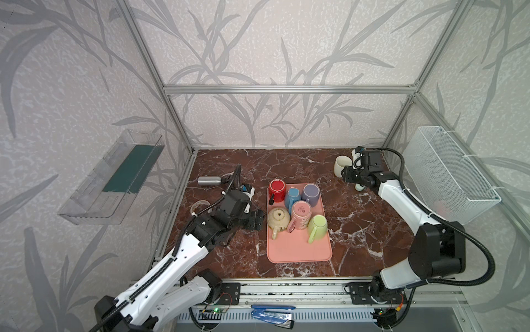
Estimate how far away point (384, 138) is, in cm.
122.6
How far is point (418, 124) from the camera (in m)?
1.00
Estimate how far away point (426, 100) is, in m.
0.93
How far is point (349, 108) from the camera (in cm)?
107.7
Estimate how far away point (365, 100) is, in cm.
104.7
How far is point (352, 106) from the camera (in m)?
1.07
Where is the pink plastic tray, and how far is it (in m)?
(318, 209), 0.982 m
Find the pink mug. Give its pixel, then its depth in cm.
(301, 209), 85.4 cm
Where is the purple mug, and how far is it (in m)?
(311, 191), 0.946 m
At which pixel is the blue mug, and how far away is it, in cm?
(293, 194), 91.0 cm
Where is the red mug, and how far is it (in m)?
(277, 186), 0.961 m
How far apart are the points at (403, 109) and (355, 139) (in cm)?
29.2
